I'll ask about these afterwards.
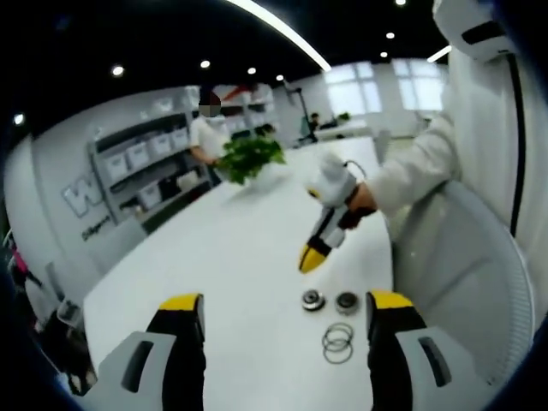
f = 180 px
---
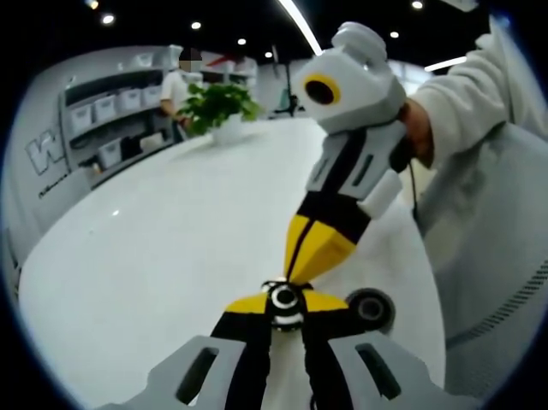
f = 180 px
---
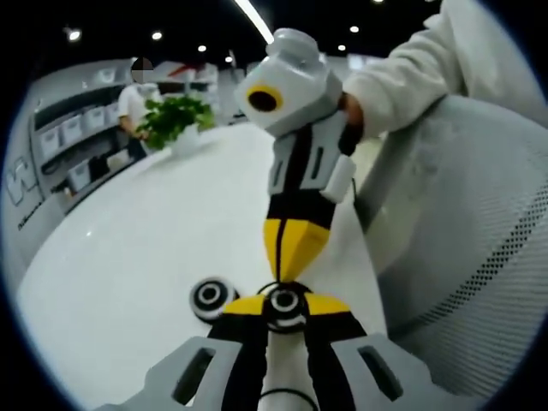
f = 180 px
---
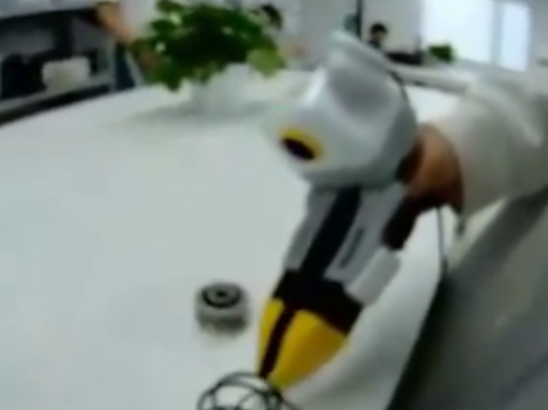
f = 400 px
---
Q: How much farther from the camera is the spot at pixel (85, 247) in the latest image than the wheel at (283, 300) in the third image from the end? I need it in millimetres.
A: 266 mm.
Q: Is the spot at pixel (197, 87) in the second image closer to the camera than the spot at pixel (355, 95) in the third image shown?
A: No.
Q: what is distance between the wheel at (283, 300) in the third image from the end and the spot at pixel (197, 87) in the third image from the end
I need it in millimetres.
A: 830 mm.
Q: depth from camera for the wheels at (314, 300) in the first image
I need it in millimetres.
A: 288 mm.
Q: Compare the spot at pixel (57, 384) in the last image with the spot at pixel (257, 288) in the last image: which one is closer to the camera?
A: The spot at pixel (57, 384) in the last image.
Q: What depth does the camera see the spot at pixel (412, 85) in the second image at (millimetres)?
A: 3026 mm.
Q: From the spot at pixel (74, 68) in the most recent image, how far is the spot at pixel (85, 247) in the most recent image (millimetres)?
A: 2421 mm.
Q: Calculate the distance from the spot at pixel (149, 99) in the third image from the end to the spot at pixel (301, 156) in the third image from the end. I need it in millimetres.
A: 2187 mm.
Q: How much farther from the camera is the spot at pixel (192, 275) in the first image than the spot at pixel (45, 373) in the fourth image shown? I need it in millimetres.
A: 243 mm.
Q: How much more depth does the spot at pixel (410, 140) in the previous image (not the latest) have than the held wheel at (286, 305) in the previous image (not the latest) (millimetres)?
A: 55 mm.
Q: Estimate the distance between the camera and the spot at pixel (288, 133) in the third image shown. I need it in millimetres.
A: 157 mm.
